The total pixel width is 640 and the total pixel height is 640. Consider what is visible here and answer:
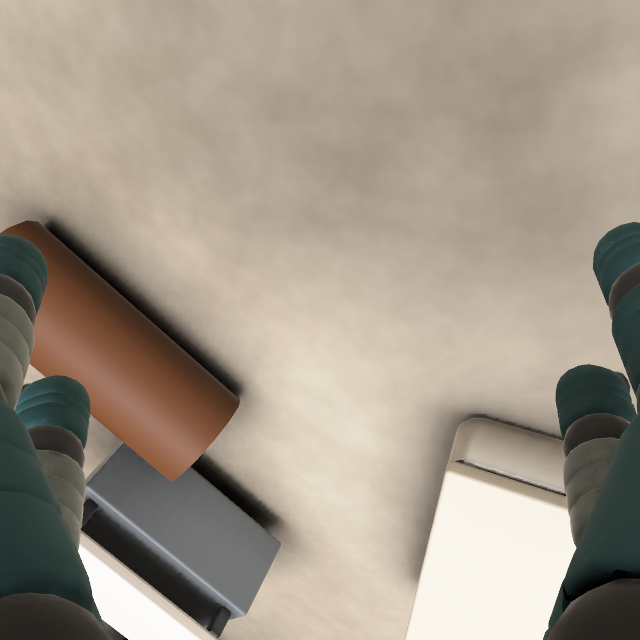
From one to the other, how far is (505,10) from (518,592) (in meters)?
0.234

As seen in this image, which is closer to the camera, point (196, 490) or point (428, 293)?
point (428, 293)

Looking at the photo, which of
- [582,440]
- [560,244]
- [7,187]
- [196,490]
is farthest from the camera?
[196,490]

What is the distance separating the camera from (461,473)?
0.220 m

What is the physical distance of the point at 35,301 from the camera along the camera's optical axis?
10.6 centimetres

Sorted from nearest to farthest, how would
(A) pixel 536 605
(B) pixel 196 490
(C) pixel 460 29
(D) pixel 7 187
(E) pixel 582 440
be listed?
(E) pixel 582 440 < (C) pixel 460 29 < (A) pixel 536 605 < (D) pixel 7 187 < (B) pixel 196 490

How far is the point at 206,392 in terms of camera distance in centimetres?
27.9

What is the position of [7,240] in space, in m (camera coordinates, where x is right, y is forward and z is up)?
(-0.064, 0.111, 0.016)

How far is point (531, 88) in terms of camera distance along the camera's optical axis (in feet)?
0.547

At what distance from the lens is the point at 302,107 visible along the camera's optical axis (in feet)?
0.650

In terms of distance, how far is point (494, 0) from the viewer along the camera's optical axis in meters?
0.158

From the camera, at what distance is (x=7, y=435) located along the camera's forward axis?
0.064m

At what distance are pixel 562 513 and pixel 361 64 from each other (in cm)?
17.9

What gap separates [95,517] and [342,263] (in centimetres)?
21.7

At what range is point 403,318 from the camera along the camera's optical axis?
23.4 centimetres

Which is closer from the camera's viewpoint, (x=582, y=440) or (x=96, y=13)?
(x=582, y=440)

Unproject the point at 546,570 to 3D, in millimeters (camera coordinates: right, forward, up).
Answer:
(96, 231, -106)

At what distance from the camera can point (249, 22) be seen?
0.188 metres

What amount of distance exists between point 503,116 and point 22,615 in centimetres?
17.8

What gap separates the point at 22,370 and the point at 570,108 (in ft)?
0.535

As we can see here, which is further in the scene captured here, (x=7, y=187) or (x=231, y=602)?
(x=231, y=602)

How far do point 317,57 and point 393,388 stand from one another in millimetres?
147

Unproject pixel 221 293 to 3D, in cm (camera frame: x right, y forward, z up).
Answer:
(-4.8, 26.8, 1.3)
